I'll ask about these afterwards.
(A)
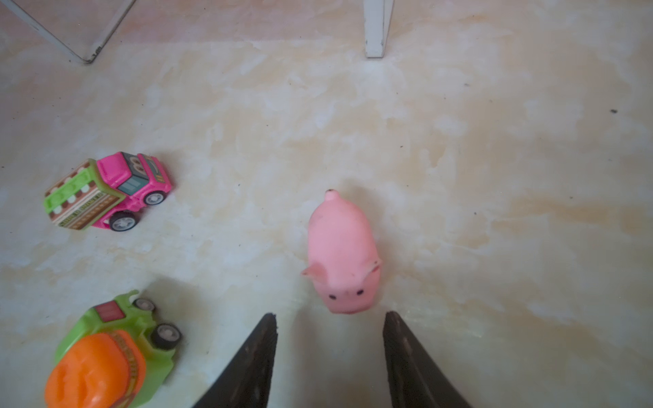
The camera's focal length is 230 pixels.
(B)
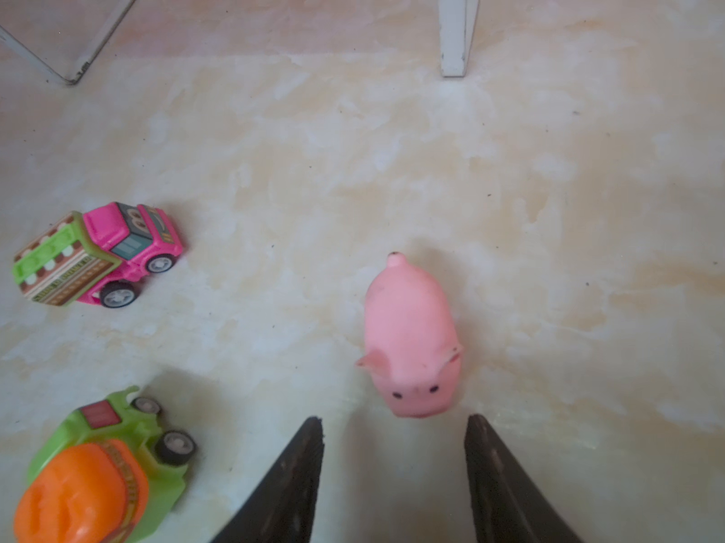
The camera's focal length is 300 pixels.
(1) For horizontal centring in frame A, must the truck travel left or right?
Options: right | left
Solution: right
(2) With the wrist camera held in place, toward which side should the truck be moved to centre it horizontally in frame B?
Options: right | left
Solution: right
